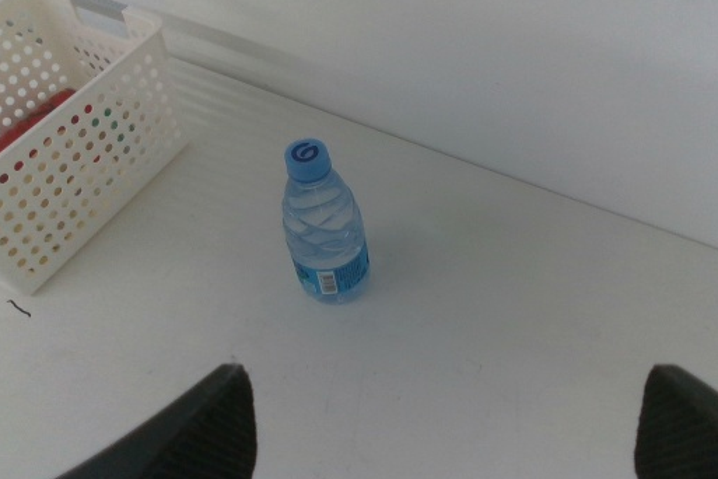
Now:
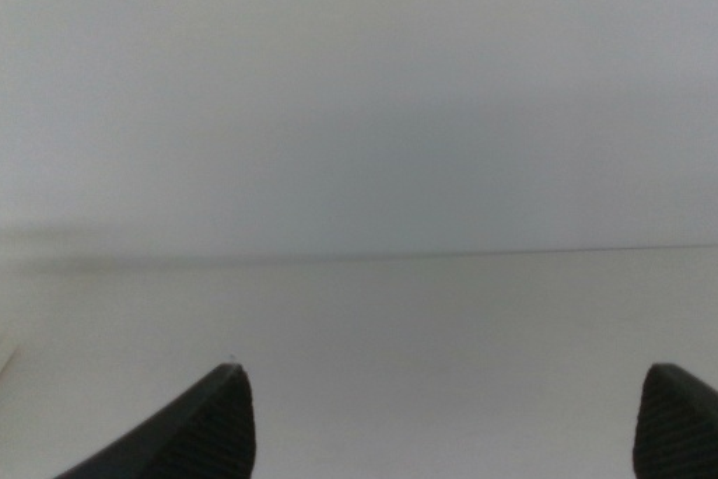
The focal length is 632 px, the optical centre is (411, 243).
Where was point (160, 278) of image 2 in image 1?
[338, 128]
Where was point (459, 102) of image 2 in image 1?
out of view
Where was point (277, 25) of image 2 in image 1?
out of view
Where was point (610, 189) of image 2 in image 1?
out of view
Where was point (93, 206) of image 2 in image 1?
[303, 36]
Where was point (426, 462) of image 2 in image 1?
[558, 420]
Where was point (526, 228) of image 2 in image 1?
out of view
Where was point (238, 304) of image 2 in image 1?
[408, 186]
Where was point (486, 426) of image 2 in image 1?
[626, 410]
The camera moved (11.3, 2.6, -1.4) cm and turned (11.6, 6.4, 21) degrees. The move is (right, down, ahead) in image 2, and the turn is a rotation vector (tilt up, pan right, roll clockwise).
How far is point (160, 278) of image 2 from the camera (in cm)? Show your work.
In image 1: (338, 128)
Lens distortion: small
Corrected for the turn = (338, 128) rotated by (-11.6, -6.4, -21) degrees = (254, 300)
Parallax in x = 254 − 160 = 94 px
Pixels from centre = 254 − 411 = -157 px
Depth = (focal length × move right − pixels from centre × move ahead) ÷ parallax = (632 × 11.3 − (-157) × (-1.4)) ÷ 94 = (7141.6 − 219.8) ÷ 94 = 6921.8 ÷ 94 = 73.6 cm
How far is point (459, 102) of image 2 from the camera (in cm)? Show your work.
In image 1: out of view, so can't triangulate
Estimated depth ≈ 54.1 cm
